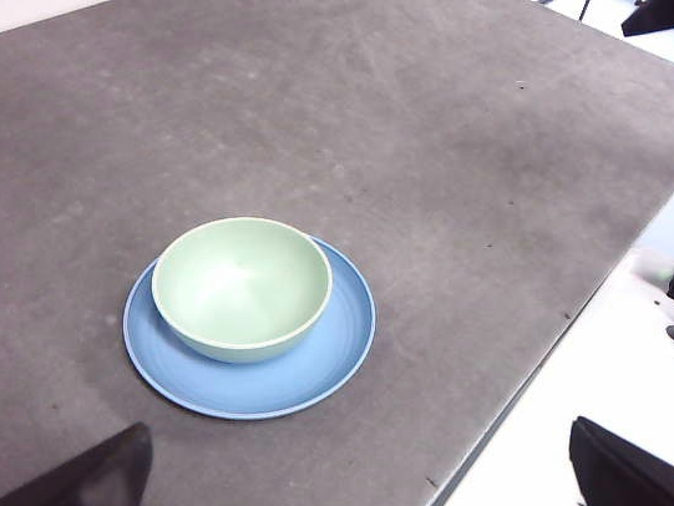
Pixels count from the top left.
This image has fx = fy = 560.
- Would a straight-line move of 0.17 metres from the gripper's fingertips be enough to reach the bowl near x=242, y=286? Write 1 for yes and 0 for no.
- 0
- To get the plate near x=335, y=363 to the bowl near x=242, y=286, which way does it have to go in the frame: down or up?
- Up
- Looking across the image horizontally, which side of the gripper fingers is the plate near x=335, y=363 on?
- Left
